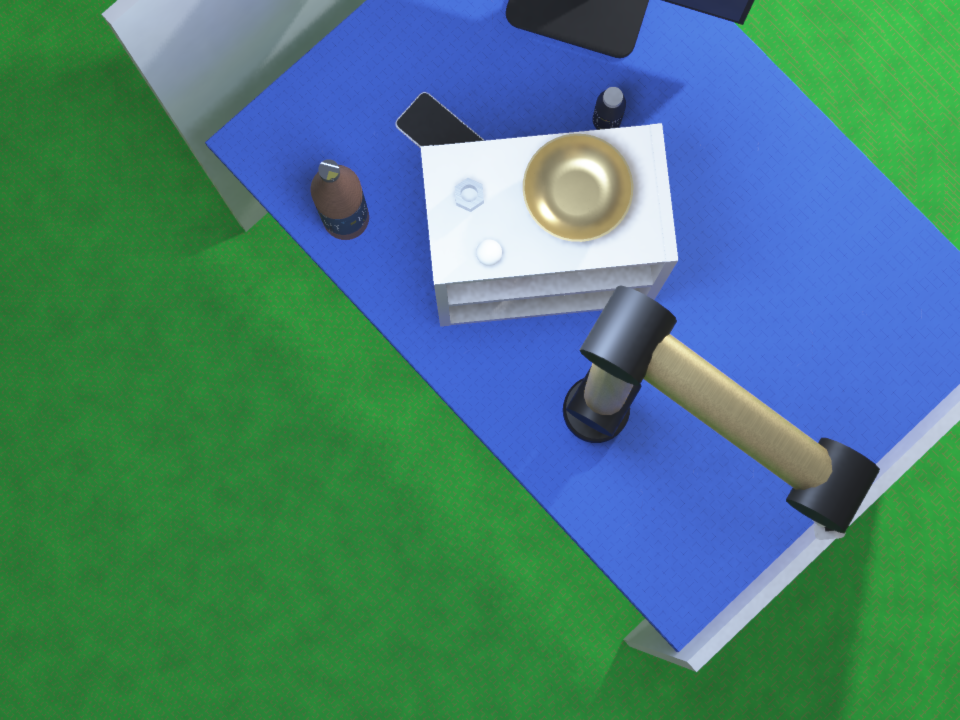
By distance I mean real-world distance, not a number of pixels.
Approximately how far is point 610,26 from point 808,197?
42.6cm

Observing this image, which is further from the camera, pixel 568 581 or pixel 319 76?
pixel 568 581

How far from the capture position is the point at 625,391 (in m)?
2.147

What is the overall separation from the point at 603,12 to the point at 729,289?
1.640ft

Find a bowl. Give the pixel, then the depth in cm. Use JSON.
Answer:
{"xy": [577, 187], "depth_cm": 225.5}

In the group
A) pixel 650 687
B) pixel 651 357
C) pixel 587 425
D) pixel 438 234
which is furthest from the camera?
pixel 650 687

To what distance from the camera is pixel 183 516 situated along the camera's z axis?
345.2 cm

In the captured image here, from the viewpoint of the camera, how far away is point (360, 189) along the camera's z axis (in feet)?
8.004

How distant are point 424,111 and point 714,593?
900 mm

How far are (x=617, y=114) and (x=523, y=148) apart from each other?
0.338 metres

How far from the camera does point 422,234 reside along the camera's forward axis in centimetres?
262.1

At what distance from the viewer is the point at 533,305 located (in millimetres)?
2588

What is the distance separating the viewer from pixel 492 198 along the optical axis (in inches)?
88.86

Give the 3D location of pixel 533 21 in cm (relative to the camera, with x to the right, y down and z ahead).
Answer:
(8.8, -55.4, 266.1)

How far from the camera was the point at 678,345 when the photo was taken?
186.5 cm

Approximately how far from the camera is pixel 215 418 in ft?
11.420

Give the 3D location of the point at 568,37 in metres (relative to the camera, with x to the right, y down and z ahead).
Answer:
(0.145, -0.527, 2.657)

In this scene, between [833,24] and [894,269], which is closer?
[894,269]
